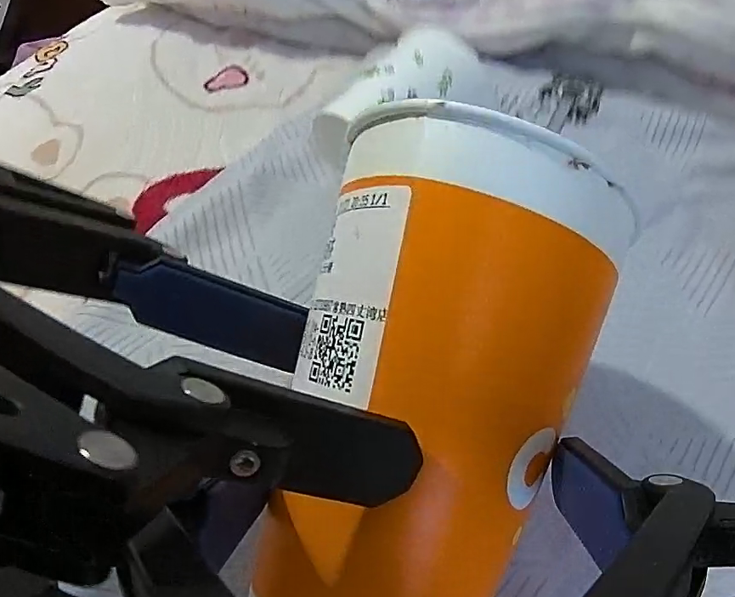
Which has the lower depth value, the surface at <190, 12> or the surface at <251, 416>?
The surface at <251, 416>
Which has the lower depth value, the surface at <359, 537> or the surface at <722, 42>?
The surface at <359, 537>
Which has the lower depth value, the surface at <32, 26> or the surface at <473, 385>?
The surface at <473, 385>
